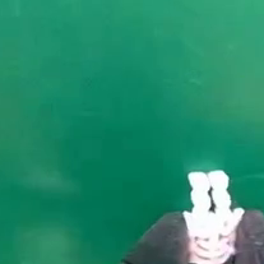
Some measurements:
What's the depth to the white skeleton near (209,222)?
Approximately 9.9 cm.
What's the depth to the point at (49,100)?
Approximately 10.3 cm.
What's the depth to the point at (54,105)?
Approximately 10.3 cm.
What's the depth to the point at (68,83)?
Approximately 10.3 cm.
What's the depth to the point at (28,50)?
Approximately 10.2 cm.
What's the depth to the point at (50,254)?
Approximately 10.6 cm.
